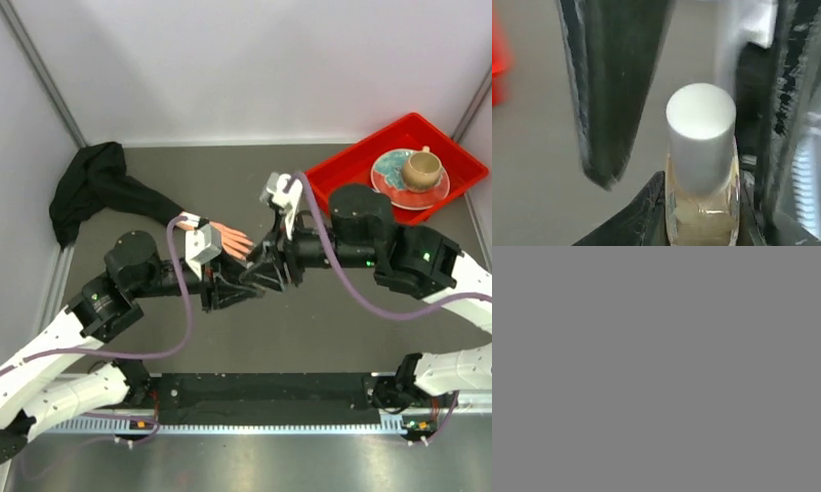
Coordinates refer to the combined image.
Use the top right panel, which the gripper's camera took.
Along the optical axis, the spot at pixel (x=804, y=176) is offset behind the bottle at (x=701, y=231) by 427mm.
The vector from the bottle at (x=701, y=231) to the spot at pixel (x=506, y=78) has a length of 552mm.
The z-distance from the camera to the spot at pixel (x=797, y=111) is 77mm.
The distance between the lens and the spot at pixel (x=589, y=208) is 497mm.
